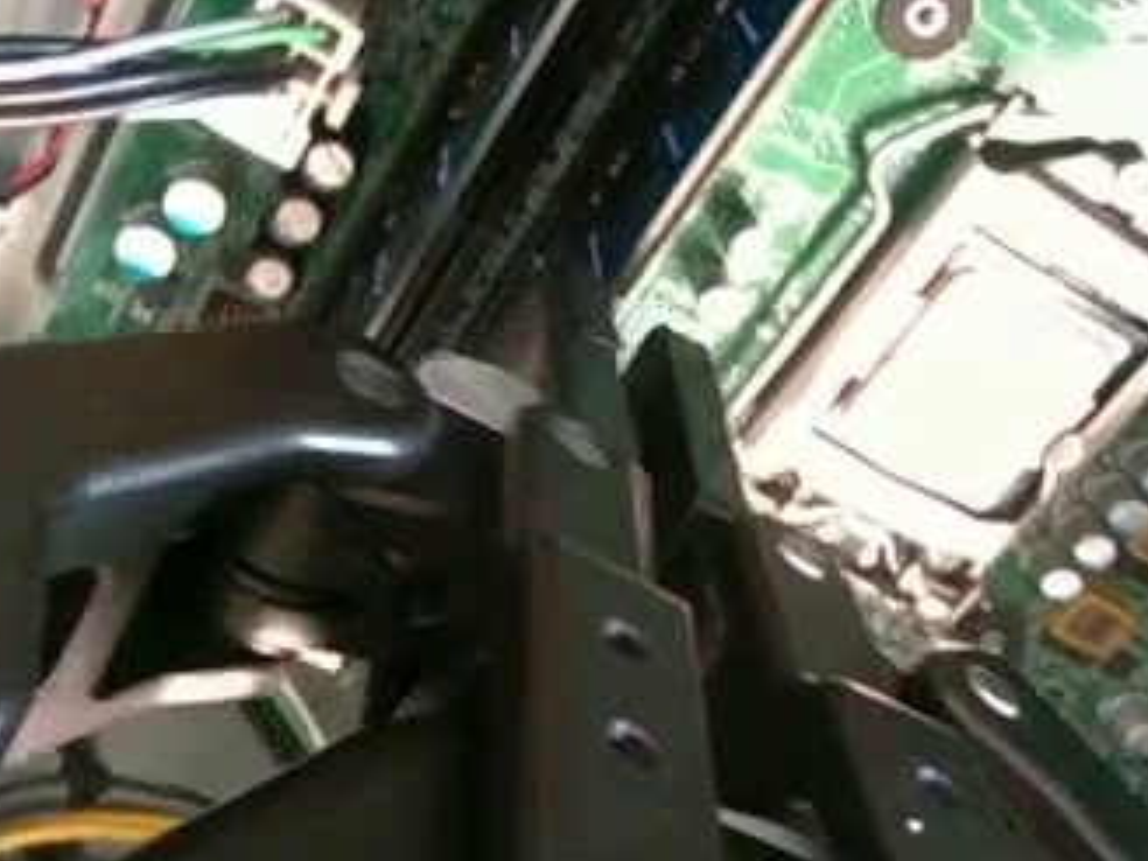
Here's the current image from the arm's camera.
width across the processor socket: 5.6 cm
camera depth of the processor socket: 19.1 cm
